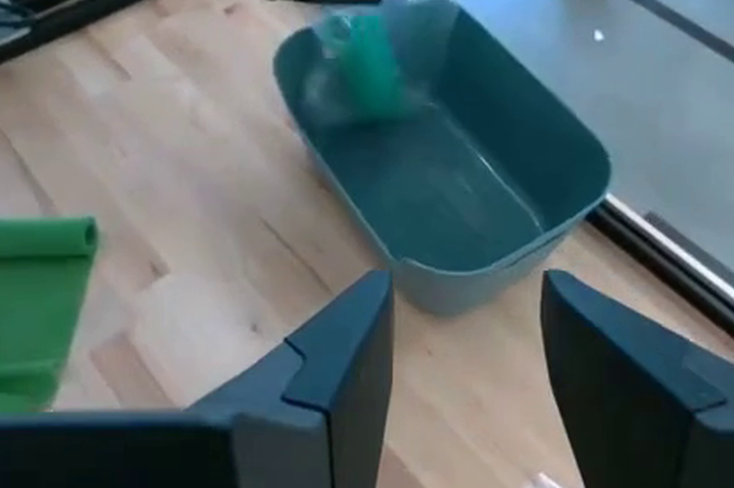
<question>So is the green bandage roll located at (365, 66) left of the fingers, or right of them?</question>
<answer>left</answer>
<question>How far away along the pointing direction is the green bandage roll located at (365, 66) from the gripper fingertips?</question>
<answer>approx. 44.2 cm</answer>
